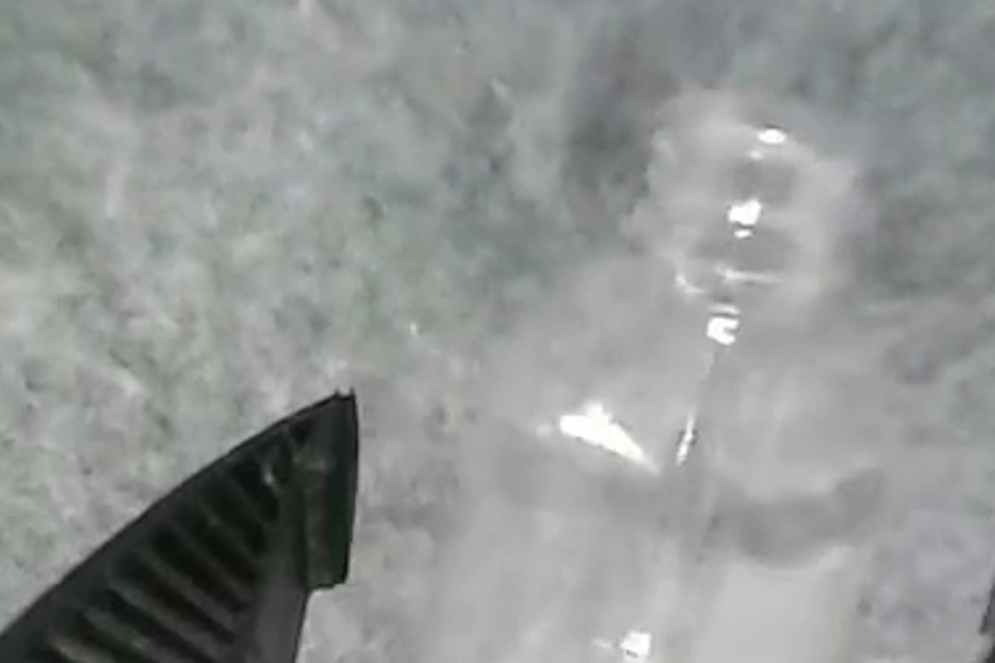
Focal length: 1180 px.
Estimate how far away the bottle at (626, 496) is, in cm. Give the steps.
Physical size ≈ 5.1 cm
Opposite edges: (462, 466), (863, 540)
Apparent size = √((863 − 462)² + (540 − 466)²) = 408 px
Distance from the camera = focal length × physical size ÷ apparent size = 1180 × 5.1 ÷ 408 = 14.8 cm
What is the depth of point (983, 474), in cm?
14.4
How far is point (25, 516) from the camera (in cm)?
15.2
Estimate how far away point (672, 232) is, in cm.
13.6
